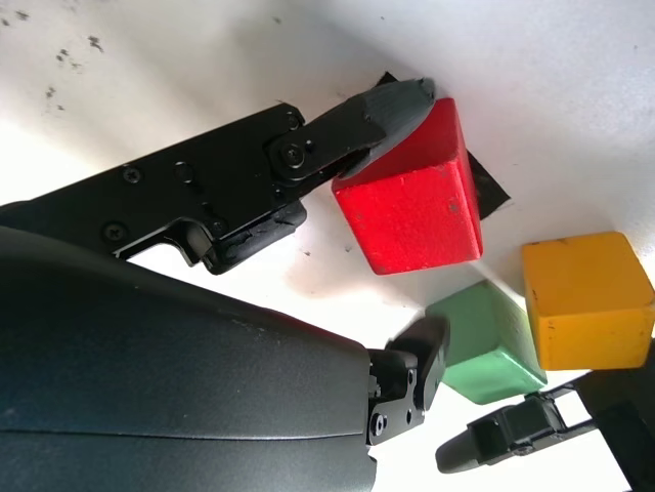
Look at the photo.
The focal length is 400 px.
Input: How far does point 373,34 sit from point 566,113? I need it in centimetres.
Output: 7.4 centimetres
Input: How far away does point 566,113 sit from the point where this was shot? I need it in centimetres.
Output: 14.2 centimetres
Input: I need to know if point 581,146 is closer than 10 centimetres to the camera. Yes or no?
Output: no
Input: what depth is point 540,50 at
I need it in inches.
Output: 5.1 inches
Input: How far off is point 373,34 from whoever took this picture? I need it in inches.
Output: 5.2 inches
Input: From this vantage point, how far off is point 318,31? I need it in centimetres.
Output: 13.4 centimetres
